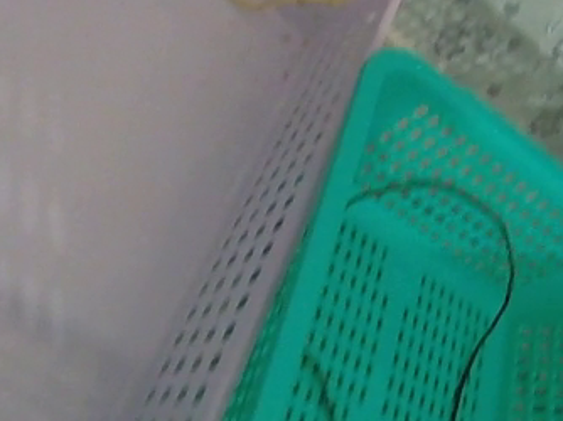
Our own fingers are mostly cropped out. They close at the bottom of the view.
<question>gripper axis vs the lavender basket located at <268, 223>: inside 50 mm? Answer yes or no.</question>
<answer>no</answer>
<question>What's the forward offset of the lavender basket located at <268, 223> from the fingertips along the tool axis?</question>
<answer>0.213 m forward.</answer>
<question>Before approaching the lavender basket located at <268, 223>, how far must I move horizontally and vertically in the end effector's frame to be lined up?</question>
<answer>0.008 m right; 0.099 m down.</answer>
